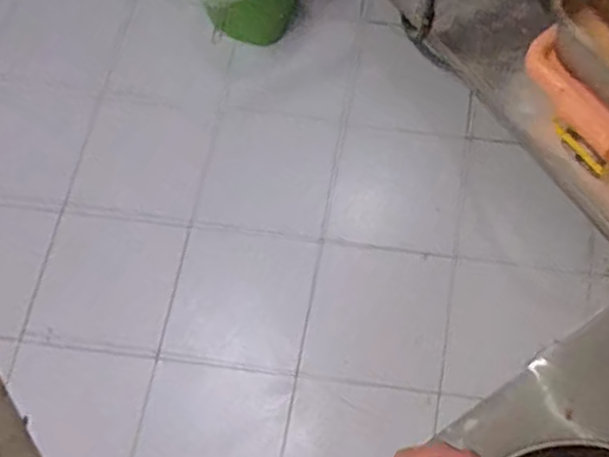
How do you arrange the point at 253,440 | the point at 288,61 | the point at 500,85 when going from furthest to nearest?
the point at 288,61 > the point at 500,85 > the point at 253,440

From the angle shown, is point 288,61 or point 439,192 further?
point 288,61

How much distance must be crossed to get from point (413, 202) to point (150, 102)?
28.62 inches

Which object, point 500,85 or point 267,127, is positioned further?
point 267,127

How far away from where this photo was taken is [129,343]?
60.41 inches

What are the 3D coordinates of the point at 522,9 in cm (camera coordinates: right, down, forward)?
(51.7, -51.5, 156.6)

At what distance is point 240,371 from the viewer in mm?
1501

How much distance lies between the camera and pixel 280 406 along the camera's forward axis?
4.815 feet

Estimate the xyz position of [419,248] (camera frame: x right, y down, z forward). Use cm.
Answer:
(27.3, 4.7, 157.4)

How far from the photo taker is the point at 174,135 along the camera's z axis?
1.852m

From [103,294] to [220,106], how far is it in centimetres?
58.8

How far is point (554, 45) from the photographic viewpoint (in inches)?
44.18

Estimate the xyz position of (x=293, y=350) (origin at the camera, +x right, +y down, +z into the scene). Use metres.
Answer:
(-0.017, 0.266, 1.517)

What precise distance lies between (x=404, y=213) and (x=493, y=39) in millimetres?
472

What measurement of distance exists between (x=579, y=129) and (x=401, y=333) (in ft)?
1.914

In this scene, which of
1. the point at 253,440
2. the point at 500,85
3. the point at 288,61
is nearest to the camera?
the point at 253,440

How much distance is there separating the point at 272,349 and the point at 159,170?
0.604 m

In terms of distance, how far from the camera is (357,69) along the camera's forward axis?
6.143ft

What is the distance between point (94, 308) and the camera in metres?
1.550

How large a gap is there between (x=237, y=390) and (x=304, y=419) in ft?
0.516

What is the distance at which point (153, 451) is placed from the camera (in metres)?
1.480

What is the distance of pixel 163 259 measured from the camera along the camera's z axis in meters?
1.589
